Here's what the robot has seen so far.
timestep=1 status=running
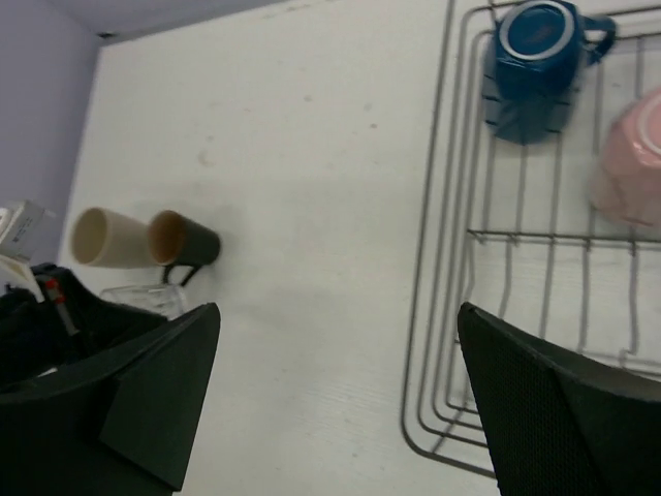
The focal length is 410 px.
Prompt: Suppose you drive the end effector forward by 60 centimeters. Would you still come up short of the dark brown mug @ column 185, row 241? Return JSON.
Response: {"answer": false}

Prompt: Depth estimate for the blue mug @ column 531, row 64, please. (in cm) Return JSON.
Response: {"answer_cm": 29.2}

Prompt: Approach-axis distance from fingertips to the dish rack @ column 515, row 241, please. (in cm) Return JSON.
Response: {"answer_cm": 18.4}

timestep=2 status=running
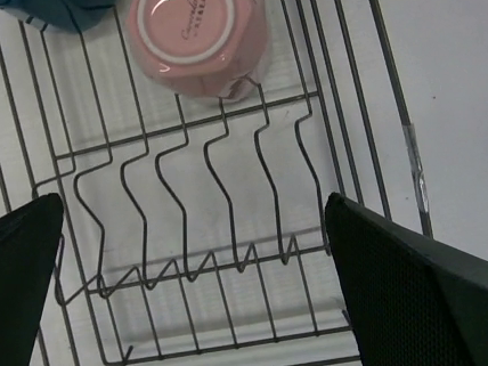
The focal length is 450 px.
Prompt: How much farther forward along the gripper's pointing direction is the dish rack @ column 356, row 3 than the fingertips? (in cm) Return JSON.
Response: {"answer_cm": 20.5}

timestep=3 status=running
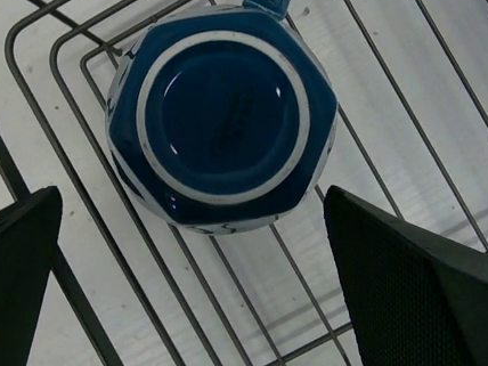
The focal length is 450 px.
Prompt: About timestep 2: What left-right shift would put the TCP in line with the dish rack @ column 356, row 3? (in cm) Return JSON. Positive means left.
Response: {"left_cm": -12.2}

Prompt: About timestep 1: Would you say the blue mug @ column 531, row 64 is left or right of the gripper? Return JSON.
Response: {"answer": "right"}

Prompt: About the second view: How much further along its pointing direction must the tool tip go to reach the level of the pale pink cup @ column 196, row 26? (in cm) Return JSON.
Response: {"answer_cm": 9.5}

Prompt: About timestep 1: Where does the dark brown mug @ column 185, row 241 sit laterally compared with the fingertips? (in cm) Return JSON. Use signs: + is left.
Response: {"left_cm": 18.2}

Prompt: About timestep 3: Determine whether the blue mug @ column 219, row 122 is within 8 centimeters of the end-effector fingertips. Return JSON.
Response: {"answer": true}

